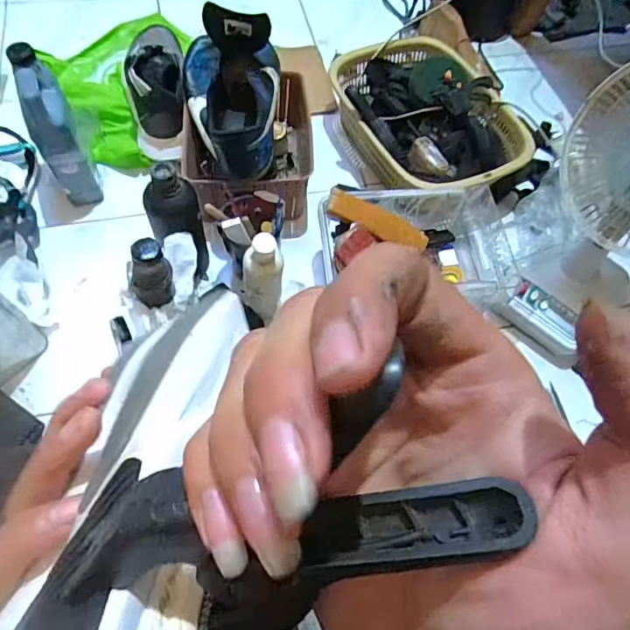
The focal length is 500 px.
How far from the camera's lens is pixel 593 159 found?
59.2 centimetres

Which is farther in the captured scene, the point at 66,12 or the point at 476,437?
the point at 66,12

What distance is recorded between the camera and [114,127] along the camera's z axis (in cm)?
84.8

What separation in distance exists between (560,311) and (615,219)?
0.141 metres

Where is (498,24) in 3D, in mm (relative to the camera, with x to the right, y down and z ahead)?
(383, -607, 1040)

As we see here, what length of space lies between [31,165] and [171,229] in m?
0.331

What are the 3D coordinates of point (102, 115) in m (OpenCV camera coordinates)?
(-0.358, -0.336, 0.841)

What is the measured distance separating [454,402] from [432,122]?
798mm

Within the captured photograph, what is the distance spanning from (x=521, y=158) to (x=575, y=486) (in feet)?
2.452

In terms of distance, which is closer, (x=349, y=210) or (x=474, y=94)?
(x=349, y=210)

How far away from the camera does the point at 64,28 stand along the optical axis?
1.021m

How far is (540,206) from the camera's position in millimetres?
639

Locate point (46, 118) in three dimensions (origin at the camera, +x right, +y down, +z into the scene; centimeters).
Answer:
(-34.9, -25.6, 64.8)

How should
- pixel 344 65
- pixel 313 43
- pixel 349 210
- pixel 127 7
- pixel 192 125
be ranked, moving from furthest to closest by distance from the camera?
pixel 127 7 → pixel 313 43 → pixel 344 65 → pixel 192 125 → pixel 349 210

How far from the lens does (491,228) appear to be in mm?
708

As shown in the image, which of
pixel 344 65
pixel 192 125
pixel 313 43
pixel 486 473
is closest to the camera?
pixel 486 473

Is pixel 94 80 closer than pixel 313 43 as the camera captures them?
Yes

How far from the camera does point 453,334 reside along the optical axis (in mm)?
119

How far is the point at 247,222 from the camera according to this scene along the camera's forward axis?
0.615 m

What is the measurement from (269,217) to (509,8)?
2.511 ft

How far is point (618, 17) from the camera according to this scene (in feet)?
3.800

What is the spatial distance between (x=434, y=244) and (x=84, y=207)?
553mm

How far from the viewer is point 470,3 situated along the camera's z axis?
3.443ft
